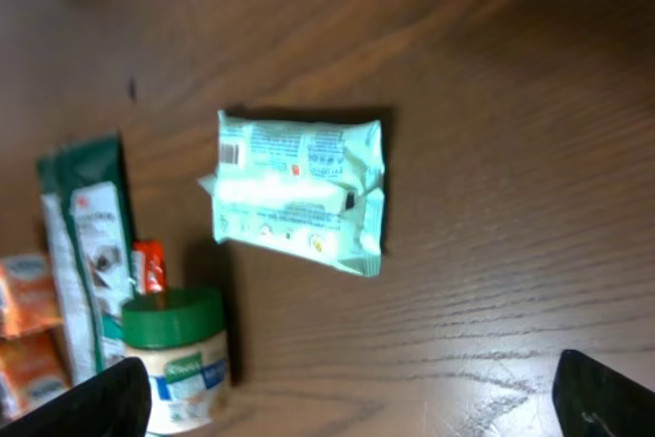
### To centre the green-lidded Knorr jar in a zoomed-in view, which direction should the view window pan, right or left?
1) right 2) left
2) left

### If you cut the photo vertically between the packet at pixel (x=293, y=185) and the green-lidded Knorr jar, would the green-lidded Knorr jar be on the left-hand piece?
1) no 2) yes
2) yes

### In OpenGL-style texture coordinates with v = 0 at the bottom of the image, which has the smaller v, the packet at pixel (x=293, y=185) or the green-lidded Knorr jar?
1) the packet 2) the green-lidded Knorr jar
2) the green-lidded Knorr jar

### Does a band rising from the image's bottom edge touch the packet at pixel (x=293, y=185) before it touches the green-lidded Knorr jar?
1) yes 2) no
2) no

